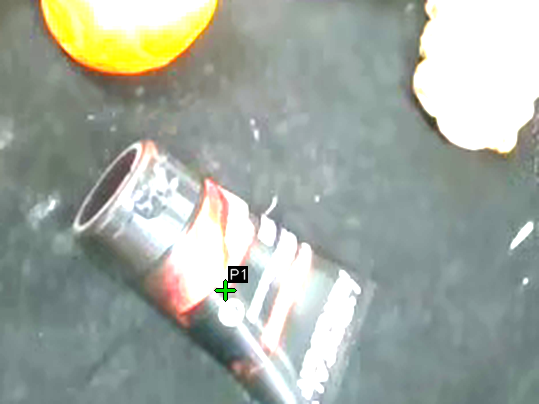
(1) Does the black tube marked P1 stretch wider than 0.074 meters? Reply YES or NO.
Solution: NO
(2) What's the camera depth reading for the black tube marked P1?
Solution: About 0.27 meters from the camera.
